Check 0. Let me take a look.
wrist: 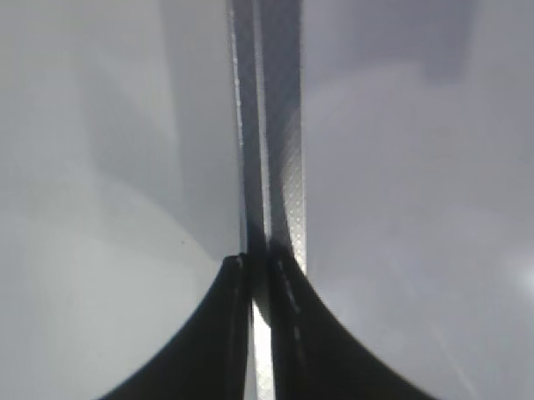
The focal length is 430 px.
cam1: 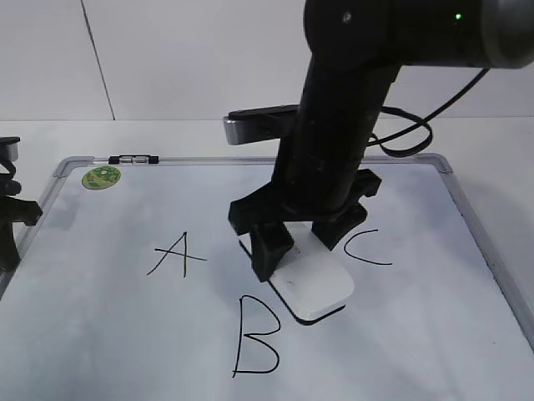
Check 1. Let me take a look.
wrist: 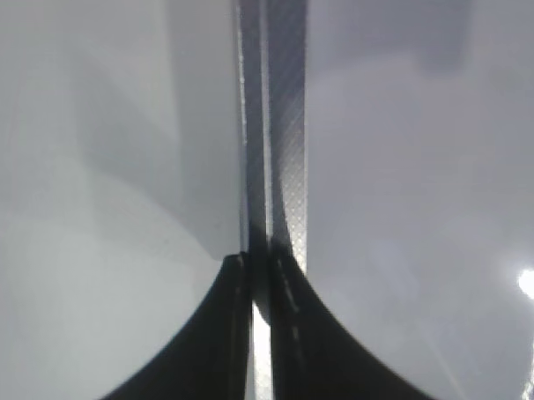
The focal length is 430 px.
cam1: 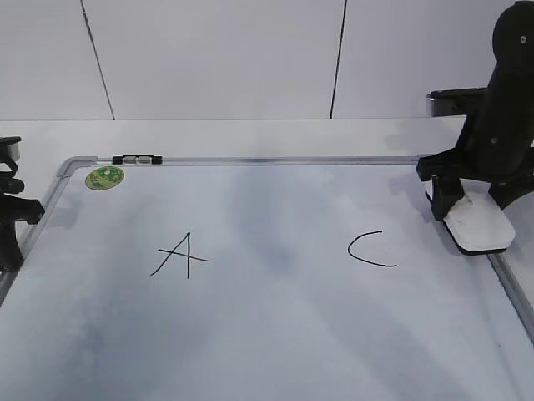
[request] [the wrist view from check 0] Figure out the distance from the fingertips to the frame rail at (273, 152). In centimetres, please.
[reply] 4
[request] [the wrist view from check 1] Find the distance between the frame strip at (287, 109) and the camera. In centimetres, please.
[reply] 10
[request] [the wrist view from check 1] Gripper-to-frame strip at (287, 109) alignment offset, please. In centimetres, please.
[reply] right by 1 / up by 5
